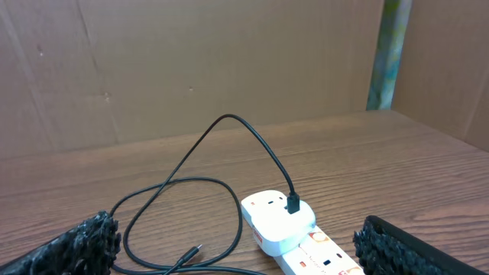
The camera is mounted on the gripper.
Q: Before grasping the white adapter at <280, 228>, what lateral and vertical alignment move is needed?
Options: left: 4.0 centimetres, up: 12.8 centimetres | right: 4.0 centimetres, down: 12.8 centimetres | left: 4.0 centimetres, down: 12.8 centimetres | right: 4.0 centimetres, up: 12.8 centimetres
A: right: 4.0 centimetres, down: 12.8 centimetres
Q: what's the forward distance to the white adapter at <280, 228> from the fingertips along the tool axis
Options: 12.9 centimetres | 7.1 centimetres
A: 12.9 centimetres
